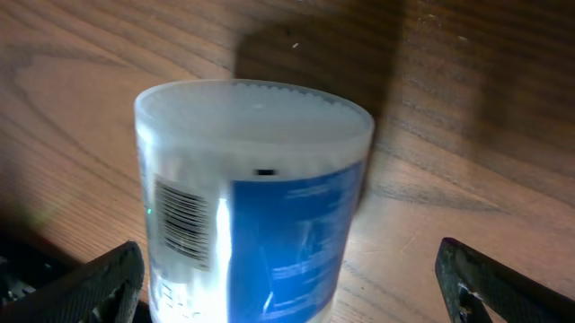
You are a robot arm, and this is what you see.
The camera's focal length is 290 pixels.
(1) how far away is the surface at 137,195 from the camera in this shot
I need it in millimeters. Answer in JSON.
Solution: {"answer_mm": 191}
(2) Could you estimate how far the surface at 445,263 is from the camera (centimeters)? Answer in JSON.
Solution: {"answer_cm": 9.1}
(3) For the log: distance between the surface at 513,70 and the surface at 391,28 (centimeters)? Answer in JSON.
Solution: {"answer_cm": 4.5}
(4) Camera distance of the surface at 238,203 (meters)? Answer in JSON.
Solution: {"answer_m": 0.075}
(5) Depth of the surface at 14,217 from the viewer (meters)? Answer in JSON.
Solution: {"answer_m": 0.255}
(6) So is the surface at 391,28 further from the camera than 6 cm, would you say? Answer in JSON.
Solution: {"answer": true}
